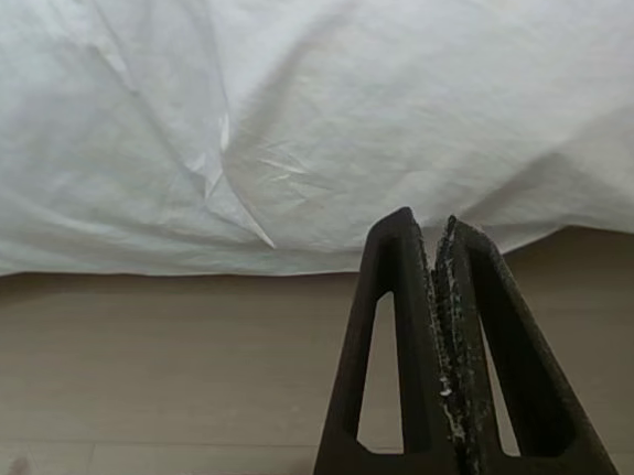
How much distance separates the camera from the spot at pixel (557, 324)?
94.3 cm
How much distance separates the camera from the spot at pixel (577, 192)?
54.2 cm
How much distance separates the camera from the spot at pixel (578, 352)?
91.1 cm
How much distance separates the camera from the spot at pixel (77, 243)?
86.9 cm
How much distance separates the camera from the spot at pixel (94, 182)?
79.1 cm
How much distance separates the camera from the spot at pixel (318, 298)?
105.4 cm
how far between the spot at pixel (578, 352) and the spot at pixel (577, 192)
43.6 cm
